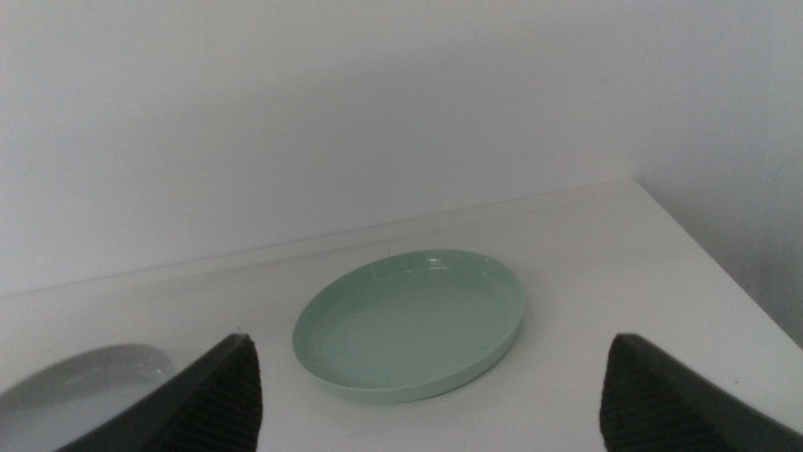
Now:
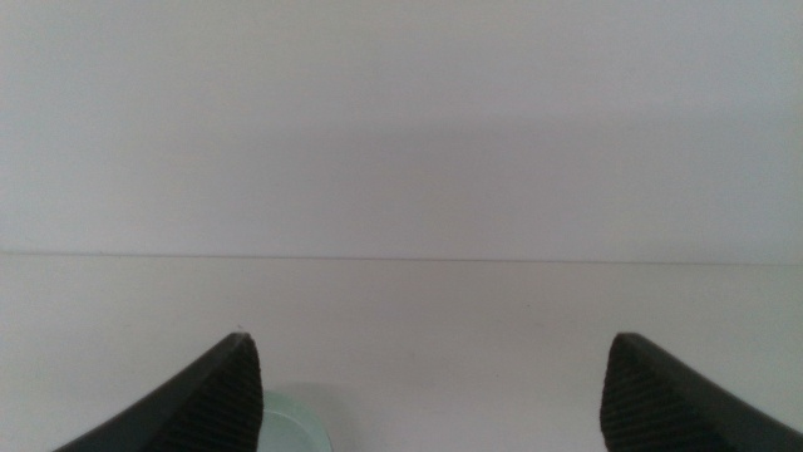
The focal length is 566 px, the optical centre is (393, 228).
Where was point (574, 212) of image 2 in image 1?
[413, 158]
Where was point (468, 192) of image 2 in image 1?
[312, 154]
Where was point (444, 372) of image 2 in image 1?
[300, 309]
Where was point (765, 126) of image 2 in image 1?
[548, 39]
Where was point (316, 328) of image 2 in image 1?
[170, 309]
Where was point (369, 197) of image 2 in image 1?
[218, 177]
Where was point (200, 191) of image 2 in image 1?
[44, 203]
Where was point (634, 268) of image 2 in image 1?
[482, 208]
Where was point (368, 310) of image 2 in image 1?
[226, 286]
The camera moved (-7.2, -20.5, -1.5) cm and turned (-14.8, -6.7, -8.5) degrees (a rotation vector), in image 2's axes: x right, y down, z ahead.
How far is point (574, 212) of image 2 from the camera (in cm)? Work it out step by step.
In image 1: (413, 158)
Lens distortion: small
Corrected for the turn = (413, 158) rotated by (14.8, 6.7, 8.5) degrees = (506, 9)
Disparity in y = 9 - 212 = -203 px
Pixels from centre = 9 - 228 = -219 px
Depth = (focal length × move down - pixels from centre × move ahead) / disparity = (566 × (-20.5) - (-219) × (-1.5)) / (-203) = (-11603 - 328.5) / (-203) = -11931.5 / (-203) = 58.8 cm
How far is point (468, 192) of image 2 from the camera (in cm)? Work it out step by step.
In image 1: (312, 154)
Lens distortion: small
Corrected for the turn = (312, 154) rotated by (14.8, 6.7, 8.5) degrees = (399, -9)
Disparity in y = -9 - 192 = -201 px
Pixels from centre = -9 - 228 = -237 px
Depth = (focal length × move down - pixels from centre × move ahead) / disparity = (566 × (-20.5) - (-237) × (-1.5)) / (-201) = (-11603 - 355.5) / (-201) = -11958.5 / (-201) = 59.5 cm
